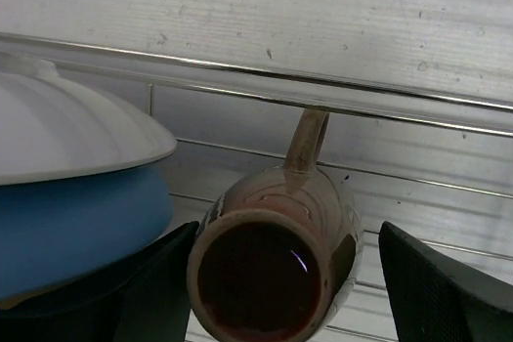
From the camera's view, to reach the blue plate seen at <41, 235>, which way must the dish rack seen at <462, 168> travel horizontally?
left
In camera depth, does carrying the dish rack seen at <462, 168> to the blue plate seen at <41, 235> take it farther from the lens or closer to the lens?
closer
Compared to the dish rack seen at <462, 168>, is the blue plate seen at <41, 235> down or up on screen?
down
